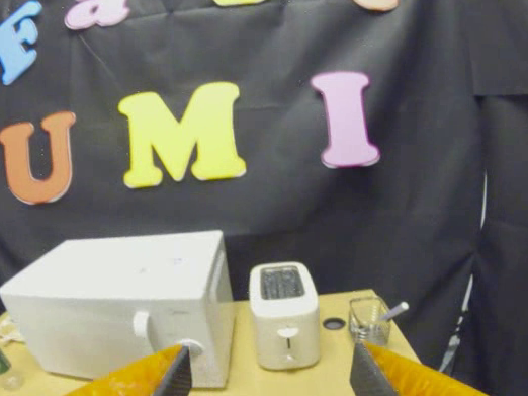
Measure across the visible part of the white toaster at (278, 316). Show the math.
Actual span ≈ 11.0 cm
Opposite edges: (254, 317), (318, 315)
Span in the image = √((318 - 254)² + (317 - 315)²) = 64 px
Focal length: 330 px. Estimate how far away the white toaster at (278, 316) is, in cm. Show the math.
Depth = focal length · actual span / span in the image = 330 · 11.0 / 64 = 56.7 cm
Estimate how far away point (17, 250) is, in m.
0.910
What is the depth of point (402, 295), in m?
0.966
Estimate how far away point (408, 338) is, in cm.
102.6
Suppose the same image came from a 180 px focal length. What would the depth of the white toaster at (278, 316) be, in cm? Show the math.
Depth = focal length · actual span / span in the image = 180 · 11.0 / 64 = 30.9 cm
